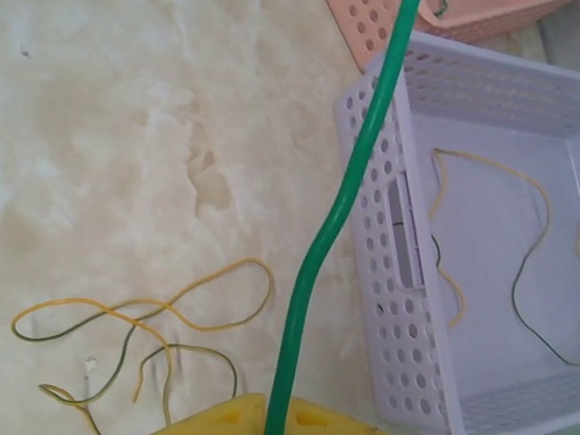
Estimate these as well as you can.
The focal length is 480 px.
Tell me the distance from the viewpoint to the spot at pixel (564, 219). about 49.0 centimetres
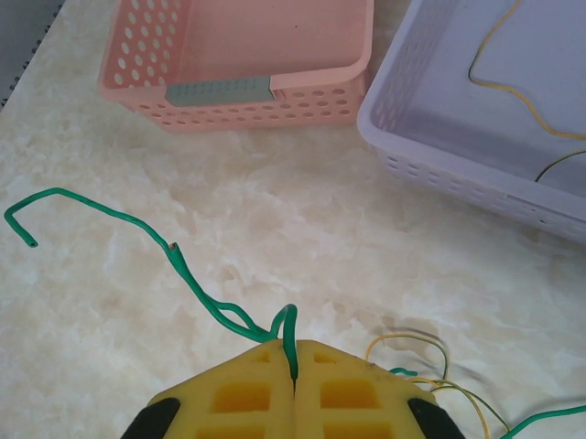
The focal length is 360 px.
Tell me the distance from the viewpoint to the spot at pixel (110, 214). about 34.4 centimetres
